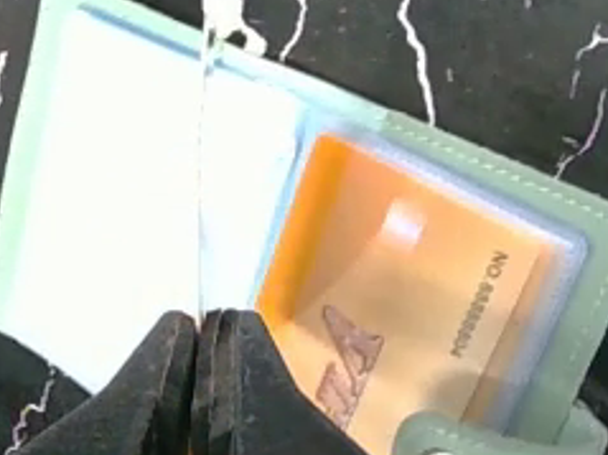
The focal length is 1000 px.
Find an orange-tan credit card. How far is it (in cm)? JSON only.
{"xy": [398, 285], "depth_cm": 21.1}
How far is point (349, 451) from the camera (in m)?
0.091
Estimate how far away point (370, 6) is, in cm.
21.6
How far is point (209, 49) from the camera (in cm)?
23.3
